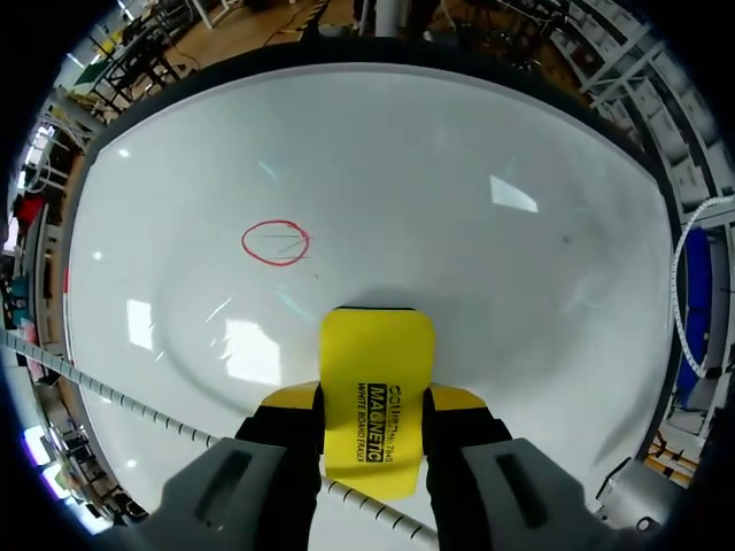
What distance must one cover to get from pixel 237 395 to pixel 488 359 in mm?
155

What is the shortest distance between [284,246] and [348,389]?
8.3 cm

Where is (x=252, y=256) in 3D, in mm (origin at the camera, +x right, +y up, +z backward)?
(-70, 14, -127)

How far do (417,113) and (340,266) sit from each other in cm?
11.5

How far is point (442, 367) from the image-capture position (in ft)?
0.409

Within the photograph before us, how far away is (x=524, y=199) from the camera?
5.11 inches

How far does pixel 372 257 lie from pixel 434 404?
7.9 cm

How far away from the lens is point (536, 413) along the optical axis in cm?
12.3

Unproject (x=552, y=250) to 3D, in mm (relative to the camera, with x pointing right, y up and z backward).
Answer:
(120, 20, -129)

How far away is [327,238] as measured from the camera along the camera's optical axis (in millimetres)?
127

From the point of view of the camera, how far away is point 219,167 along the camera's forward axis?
0.129 meters

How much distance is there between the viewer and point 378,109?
0.132m

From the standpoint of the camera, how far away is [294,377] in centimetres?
12.4

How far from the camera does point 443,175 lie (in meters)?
0.130

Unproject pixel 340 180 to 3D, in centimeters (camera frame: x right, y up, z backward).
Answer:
(-1.9, 5.7, -12.9)

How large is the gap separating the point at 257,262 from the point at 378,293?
0.231 ft

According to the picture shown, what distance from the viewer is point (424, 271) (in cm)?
12.7

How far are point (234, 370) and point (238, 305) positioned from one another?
40mm
